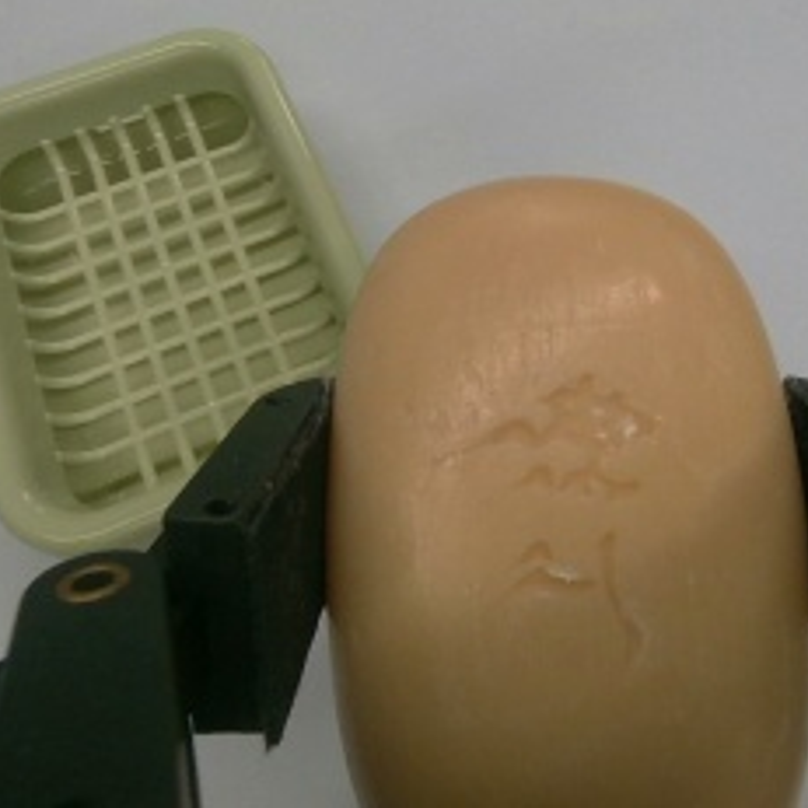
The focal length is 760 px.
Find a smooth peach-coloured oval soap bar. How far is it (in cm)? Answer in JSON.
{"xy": [575, 606], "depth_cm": 7.3}
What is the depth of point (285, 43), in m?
0.232
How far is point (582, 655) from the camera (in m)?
0.072
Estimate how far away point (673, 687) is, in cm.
7.2
